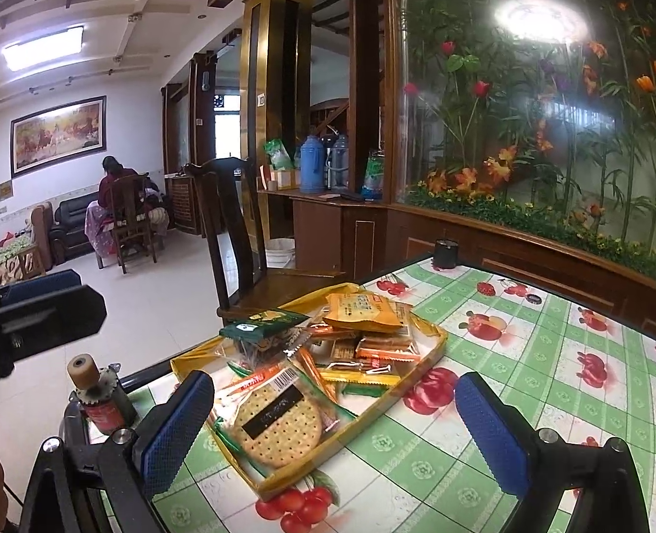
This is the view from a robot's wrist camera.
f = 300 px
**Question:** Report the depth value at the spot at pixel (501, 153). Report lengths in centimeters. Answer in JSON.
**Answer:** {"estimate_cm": 104.4}

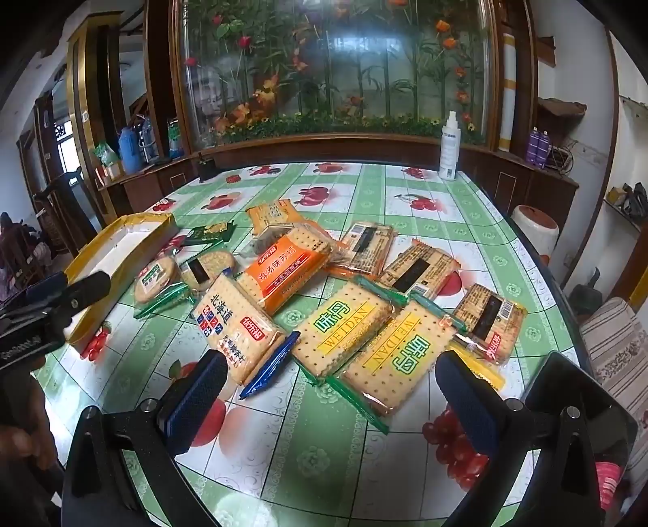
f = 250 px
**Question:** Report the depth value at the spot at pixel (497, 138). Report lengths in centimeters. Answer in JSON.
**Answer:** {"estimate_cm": 94.5}

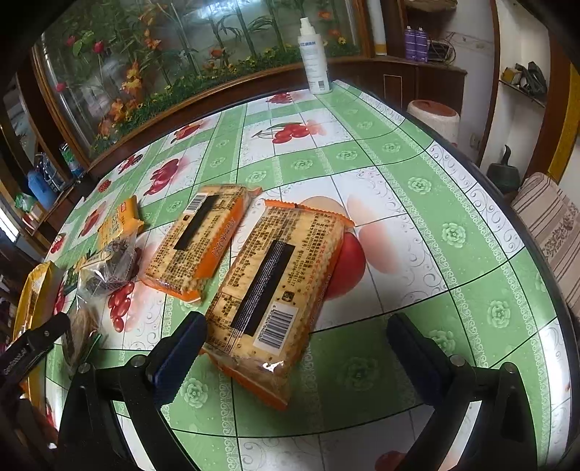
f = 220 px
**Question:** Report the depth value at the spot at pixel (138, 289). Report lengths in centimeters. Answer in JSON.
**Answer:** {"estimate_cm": 16.2}

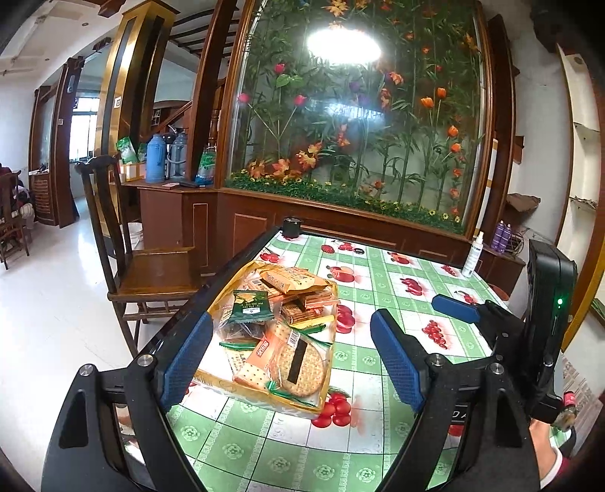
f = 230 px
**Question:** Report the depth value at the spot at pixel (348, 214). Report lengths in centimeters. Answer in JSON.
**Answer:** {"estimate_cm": 137.0}

